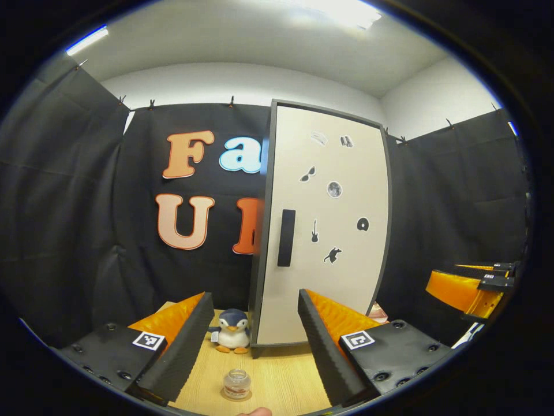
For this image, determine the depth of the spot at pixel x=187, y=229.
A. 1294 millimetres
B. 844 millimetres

B

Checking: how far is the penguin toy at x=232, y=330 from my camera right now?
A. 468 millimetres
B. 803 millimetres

A

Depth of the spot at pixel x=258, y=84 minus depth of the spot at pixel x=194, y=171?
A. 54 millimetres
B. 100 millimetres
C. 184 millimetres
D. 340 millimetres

D

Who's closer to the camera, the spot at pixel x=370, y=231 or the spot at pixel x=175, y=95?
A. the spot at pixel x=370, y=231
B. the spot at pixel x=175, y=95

A

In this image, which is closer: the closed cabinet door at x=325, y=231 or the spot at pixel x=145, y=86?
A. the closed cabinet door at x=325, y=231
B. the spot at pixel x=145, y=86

A

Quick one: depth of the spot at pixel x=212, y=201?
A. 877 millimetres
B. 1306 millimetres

A

